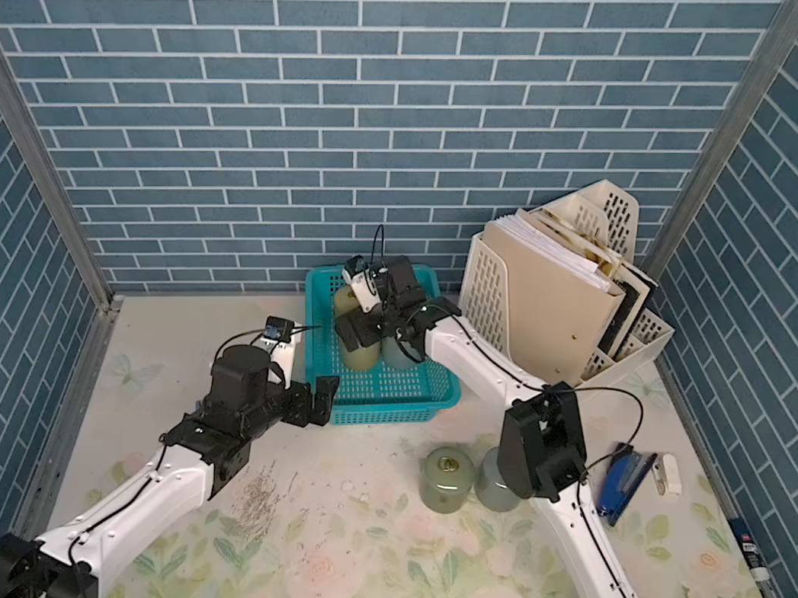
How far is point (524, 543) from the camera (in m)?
0.89
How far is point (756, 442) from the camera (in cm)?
92.1
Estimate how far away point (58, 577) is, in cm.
42.7
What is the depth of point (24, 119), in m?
0.93
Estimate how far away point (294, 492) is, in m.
0.95
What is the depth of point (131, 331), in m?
1.18
